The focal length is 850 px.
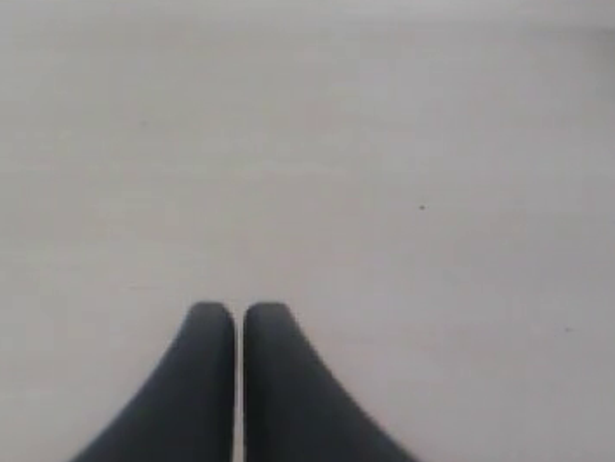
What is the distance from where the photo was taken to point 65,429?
0.333 meters

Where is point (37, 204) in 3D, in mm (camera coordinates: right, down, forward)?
(-144, -14, 446)

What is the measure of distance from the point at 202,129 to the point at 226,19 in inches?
6.31

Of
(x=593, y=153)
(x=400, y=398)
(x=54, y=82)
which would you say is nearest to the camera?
(x=400, y=398)

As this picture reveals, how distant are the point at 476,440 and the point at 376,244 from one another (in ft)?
0.392

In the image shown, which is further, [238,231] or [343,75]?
[343,75]

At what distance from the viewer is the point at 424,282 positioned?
0.403 meters

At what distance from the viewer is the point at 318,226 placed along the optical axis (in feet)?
1.422

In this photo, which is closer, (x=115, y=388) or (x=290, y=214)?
(x=115, y=388)

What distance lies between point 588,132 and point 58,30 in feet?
1.233

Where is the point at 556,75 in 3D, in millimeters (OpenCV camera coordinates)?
(161, -102, 566)

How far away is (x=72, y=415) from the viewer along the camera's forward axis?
339 millimetres

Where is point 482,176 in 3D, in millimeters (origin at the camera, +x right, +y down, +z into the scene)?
(94, -30, 472)

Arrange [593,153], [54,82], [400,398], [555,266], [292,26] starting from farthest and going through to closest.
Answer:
[292,26]
[54,82]
[593,153]
[555,266]
[400,398]

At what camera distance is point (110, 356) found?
0.364m

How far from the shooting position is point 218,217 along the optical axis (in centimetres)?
43.8

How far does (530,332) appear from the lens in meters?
0.380

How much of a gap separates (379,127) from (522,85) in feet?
0.355

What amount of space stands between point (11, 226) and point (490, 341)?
24.1 centimetres

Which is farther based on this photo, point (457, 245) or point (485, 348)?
point (457, 245)

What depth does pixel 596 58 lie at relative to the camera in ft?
1.921

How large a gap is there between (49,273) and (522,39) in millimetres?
375

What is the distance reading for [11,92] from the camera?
1.776 ft
